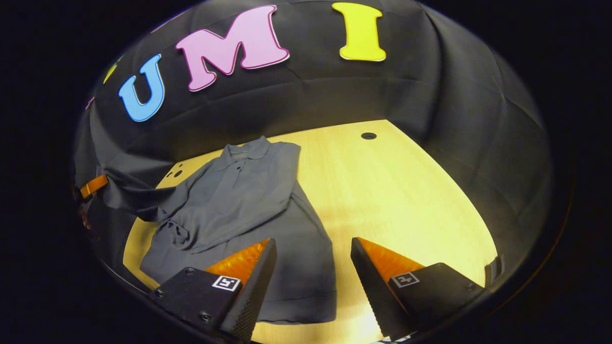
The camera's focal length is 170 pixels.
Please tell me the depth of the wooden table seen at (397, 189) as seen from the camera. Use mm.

299 mm

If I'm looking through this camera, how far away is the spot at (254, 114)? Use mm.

539 mm

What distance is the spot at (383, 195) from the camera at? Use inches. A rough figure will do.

12 in

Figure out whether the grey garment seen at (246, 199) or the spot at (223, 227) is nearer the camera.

the spot at (223, 227)

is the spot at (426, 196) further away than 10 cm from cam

yep

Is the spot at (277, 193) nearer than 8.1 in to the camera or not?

nope

